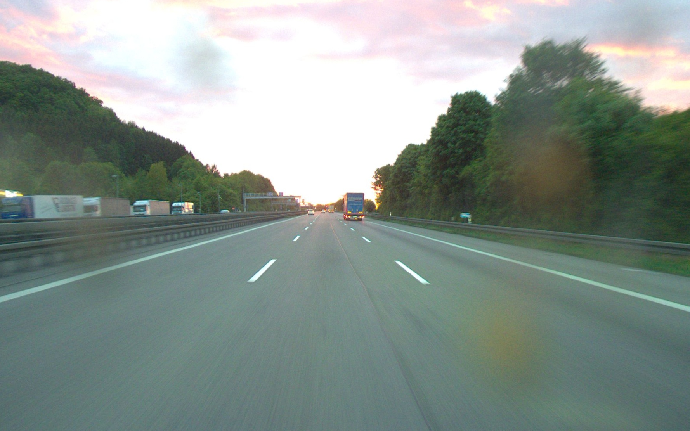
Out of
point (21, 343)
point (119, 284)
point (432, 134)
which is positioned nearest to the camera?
point (21, 343)

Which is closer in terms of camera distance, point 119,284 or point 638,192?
point 119,284

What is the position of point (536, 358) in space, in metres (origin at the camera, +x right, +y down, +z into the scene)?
(2.06, 1.47, 6.78)

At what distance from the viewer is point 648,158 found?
2795 cm

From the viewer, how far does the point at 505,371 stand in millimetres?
6210

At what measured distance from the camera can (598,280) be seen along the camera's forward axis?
47.7 ft

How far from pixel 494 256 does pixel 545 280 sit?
7163 mm

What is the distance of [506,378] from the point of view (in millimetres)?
5986

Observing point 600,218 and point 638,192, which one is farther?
point 600,218

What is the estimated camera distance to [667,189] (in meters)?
25.5

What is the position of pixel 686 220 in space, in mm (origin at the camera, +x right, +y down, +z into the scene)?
(12783, 184, 23539)

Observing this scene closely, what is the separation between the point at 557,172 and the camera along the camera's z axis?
1587 inches

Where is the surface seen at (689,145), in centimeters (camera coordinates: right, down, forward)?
(1349, -263, 2462)

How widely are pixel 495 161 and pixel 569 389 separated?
46.9 m

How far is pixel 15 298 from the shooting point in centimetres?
1065

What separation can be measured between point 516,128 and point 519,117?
0.91 metres

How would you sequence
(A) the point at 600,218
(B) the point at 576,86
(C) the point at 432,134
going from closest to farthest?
1. (A) the point at 600,218
2. (B) the point at 576,86
3. (C) the point at 432,134

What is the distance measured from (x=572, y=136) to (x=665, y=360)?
27.0m

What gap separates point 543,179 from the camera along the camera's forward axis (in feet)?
131

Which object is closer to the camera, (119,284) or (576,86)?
(119,284)

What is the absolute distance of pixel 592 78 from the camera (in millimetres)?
41053

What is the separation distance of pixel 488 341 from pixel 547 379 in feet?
5.77

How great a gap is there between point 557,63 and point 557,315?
3383cm
